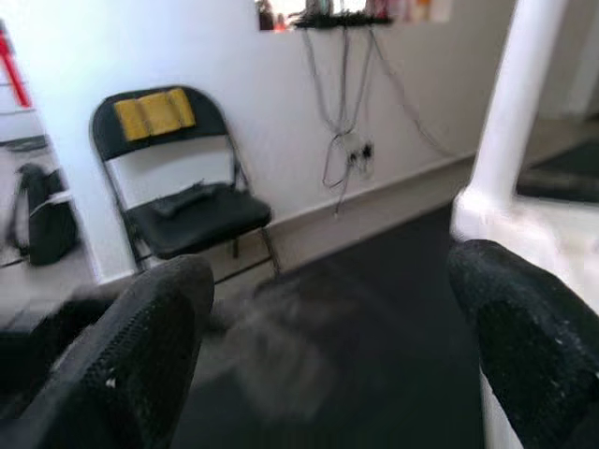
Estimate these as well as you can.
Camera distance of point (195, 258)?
9.8 centimeters
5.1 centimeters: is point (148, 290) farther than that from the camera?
yes
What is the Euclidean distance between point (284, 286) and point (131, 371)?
32.5 centimeters
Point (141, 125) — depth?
118.6 centimeters
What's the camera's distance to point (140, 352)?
6.6 centimeters
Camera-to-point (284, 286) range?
38.6 centimeters
